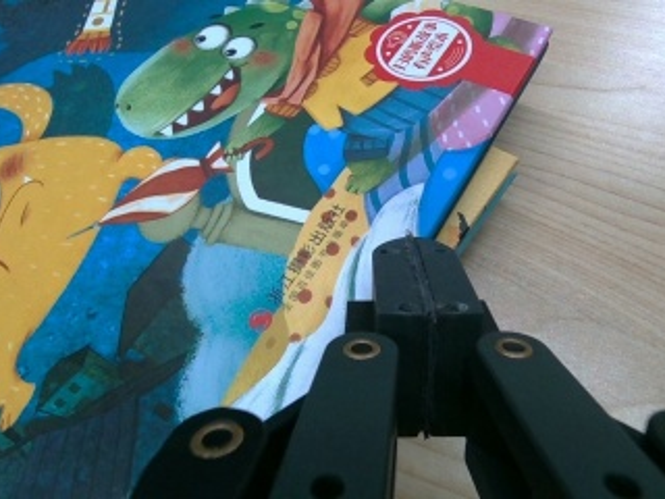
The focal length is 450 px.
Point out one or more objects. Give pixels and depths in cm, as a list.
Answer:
- cover (90, 258): 11.8 cm

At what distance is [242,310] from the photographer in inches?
3.95

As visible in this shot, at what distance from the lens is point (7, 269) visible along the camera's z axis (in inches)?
4.81

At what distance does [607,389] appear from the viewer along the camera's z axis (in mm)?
113

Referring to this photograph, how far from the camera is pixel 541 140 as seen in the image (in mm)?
154

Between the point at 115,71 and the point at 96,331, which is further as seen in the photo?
the point at 115,71

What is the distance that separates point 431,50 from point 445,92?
0.073 feet

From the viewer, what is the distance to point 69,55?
0.588ft

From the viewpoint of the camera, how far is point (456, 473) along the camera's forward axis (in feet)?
0.369

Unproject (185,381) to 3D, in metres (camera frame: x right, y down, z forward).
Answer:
(-0.030, 0.027, 0.096)

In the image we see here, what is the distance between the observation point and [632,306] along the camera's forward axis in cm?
12.2

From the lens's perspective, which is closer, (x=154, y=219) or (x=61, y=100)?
(x=154, y=219)

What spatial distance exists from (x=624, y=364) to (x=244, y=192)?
11.2 centimetres

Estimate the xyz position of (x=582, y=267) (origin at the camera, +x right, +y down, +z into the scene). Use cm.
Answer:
(7.6, 0.5, 13.0)

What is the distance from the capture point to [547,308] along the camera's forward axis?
0.416 ft

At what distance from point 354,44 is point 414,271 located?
10.0 cm

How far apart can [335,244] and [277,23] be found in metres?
0.105

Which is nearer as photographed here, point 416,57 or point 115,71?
point 416,57
